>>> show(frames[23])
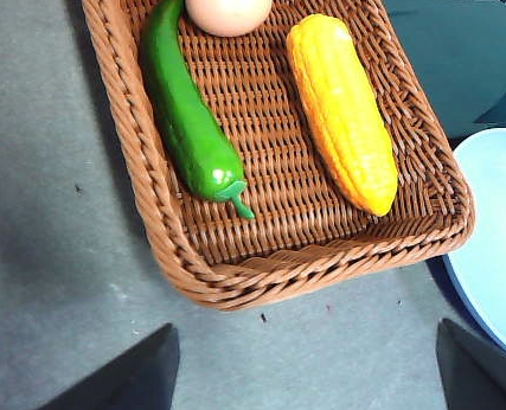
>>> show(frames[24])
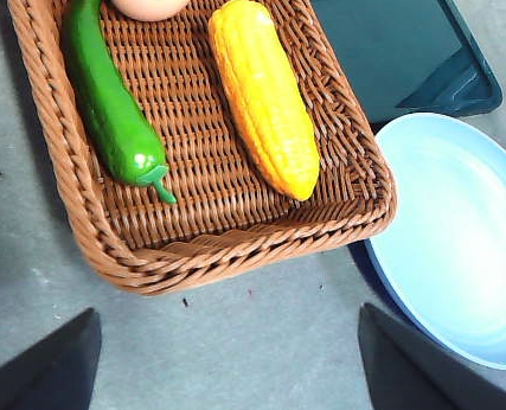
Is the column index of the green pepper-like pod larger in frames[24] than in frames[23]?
no
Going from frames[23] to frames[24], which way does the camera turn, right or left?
right
